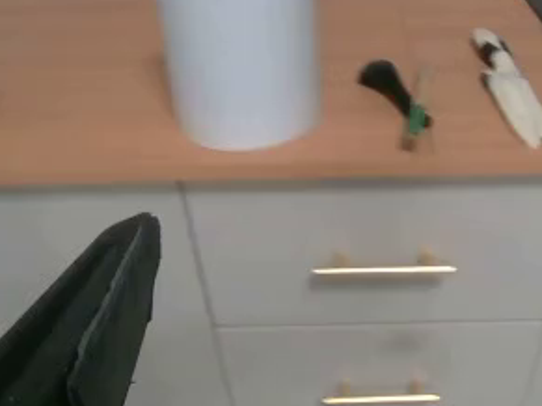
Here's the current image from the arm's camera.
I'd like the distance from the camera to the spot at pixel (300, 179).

Its depth is about 57.2 centimetres.

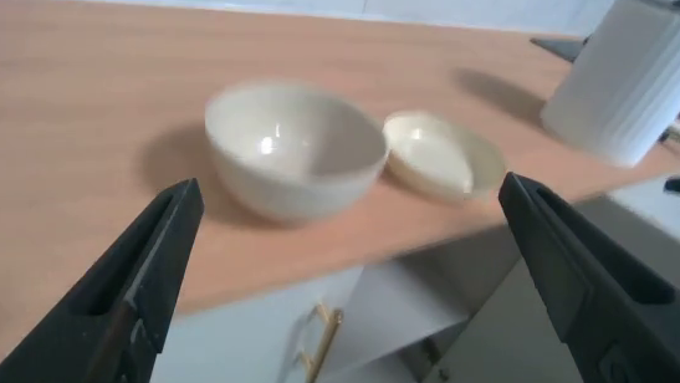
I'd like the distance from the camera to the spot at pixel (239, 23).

Its depth is about 69.7 centimetres.

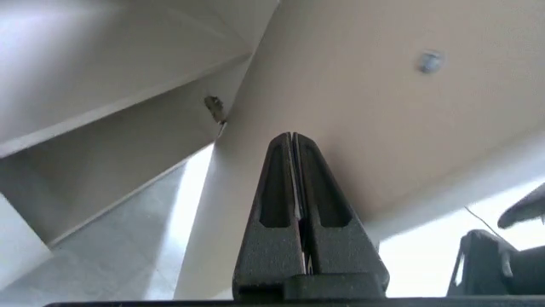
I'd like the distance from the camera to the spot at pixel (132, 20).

Its depth is about 41.2 centimetres.

